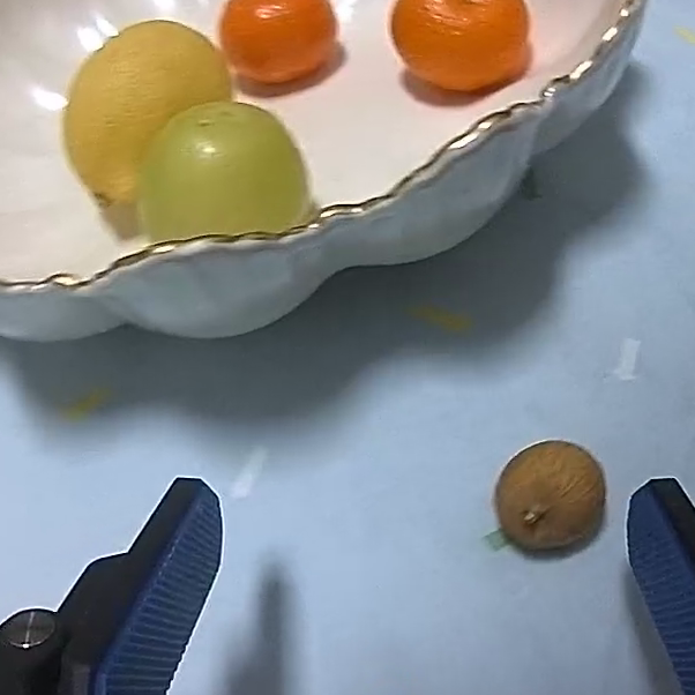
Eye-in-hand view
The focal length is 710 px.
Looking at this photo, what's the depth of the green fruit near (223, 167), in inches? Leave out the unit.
6.7
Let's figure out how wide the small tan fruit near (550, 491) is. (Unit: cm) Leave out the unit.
2.2
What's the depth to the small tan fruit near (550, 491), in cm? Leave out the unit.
13.4
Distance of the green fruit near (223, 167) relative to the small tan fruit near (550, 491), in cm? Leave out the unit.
10.8
